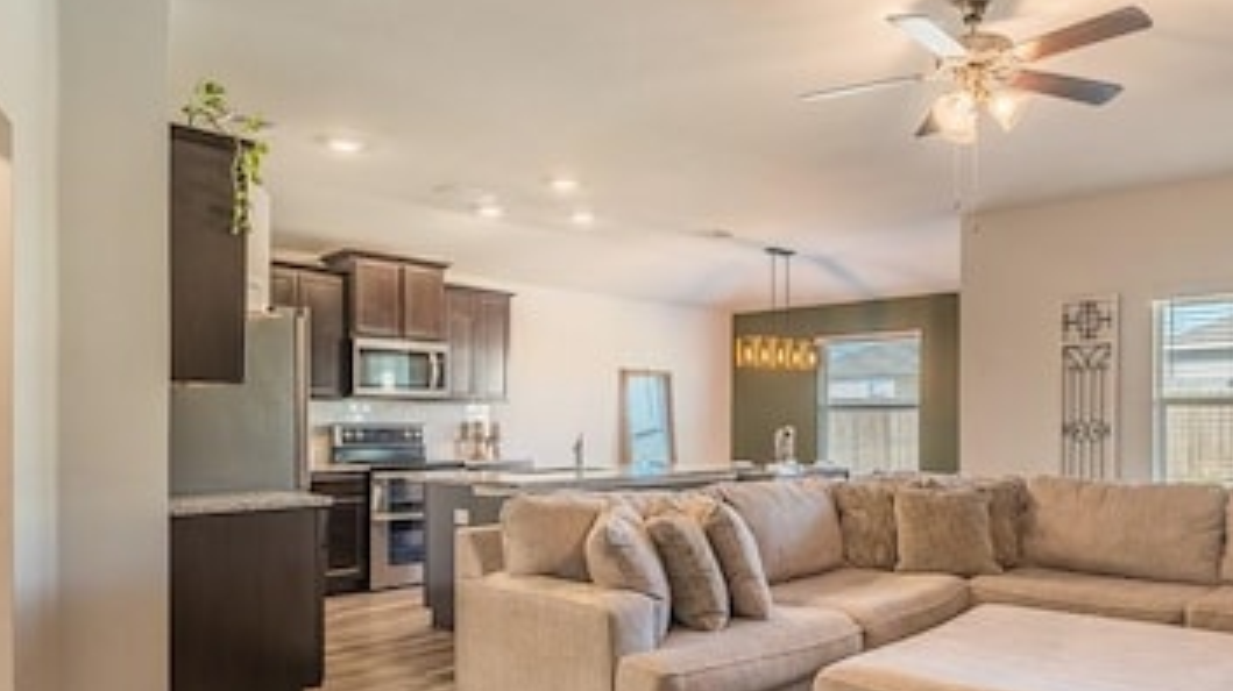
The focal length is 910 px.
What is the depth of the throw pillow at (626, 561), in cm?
314.8
